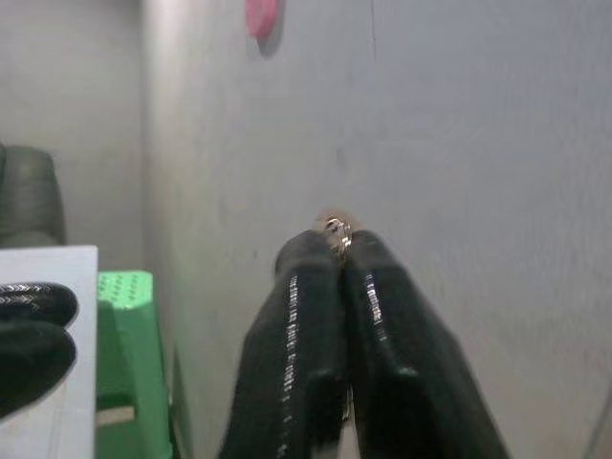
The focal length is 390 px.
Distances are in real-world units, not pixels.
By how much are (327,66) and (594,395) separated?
1.015ft

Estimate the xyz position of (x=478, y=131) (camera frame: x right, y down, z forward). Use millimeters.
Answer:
(95, -54, 216)

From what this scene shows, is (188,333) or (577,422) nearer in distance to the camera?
(577,422)

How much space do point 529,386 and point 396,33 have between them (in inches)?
9.28

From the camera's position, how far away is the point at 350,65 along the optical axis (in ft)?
1.07

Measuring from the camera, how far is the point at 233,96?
610mm

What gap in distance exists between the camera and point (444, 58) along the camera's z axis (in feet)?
0.78

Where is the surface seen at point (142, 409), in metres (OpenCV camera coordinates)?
(-0.362, 0.398, 0.847)

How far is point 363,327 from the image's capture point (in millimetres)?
65

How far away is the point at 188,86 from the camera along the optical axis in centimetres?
89.2

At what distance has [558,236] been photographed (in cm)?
18.0

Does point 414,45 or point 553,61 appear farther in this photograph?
point 414,45

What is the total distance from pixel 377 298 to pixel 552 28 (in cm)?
18.3

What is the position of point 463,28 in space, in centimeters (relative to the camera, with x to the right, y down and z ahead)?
(9.0, -11.5, 22.3)

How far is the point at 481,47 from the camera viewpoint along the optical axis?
0.698 feet

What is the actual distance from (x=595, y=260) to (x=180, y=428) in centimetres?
109.4

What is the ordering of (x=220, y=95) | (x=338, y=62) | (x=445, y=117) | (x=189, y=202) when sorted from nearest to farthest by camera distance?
(x=445, y=117)
(x=338, y=62)
(x=220, y=95)
(x=189, y=202)

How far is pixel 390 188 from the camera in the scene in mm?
285

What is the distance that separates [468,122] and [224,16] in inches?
21.58

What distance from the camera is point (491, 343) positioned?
215mm

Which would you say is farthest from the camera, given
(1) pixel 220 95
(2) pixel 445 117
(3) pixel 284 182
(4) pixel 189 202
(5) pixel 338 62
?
(4) pixel 189 202

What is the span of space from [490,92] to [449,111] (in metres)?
0.03

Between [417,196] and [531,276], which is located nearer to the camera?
[531,276]
